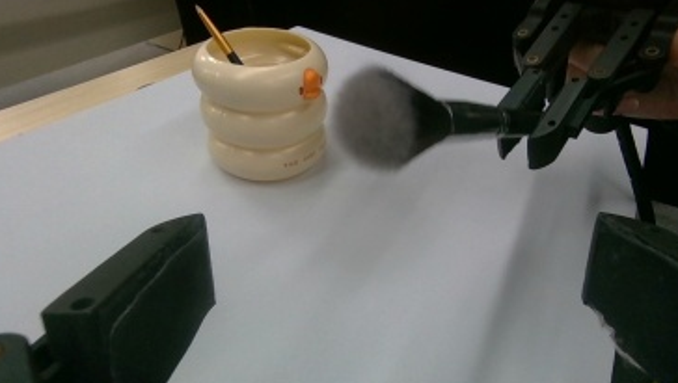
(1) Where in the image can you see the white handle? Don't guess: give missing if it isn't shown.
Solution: missing
(2) Give the pixel coordinates of a thin stick-like brush. Don't guess: give missing if it isn't shown.
Solution: [215, 34]
(3) What's the depth of the spot at [429, 207] in this frame?
Solution: 328 millimeters
